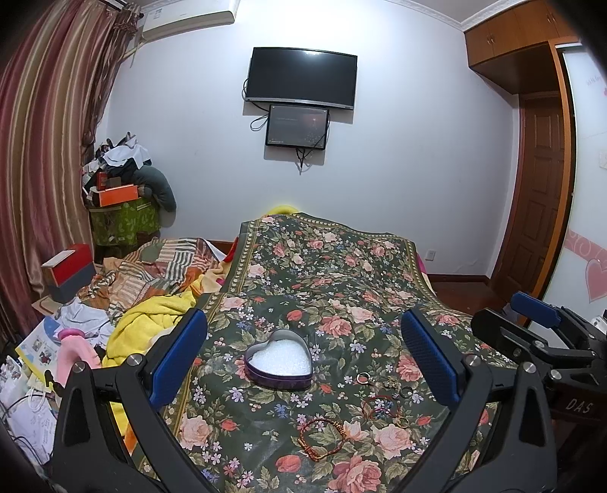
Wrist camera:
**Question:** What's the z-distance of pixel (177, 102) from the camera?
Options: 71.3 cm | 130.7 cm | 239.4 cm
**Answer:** 130.7 cm

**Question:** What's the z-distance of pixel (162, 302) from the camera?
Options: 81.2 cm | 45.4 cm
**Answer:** 45.4 cm

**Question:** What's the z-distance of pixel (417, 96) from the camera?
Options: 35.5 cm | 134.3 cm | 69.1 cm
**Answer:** 134.3 cm

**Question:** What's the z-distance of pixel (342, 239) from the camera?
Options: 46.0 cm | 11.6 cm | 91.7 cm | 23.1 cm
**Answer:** 91.7 cm

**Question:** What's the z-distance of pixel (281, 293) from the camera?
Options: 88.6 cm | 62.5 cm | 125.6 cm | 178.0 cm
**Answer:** 62.5 cm

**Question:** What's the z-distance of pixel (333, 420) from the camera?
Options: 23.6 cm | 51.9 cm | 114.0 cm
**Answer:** 23.6 cm

